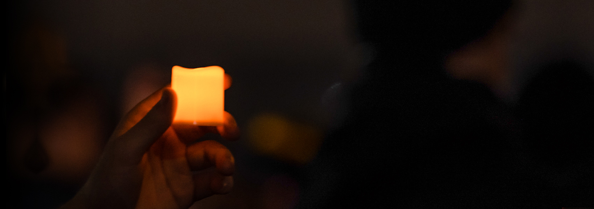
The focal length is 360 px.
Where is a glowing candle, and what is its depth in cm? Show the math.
Location: (199, 95)
Edges: (193, 69), (206, 125)
Apparent size = √((206 - 193)² + (125 - 69)²) = 57 px
Actual size ≈ 4.6 cm
Depth = focal length · actual size / apparent size = 360 · 4.6 / 57 = 29.1 cm
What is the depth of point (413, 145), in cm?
37.9
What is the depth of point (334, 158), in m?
0.38
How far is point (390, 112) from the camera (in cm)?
37.6
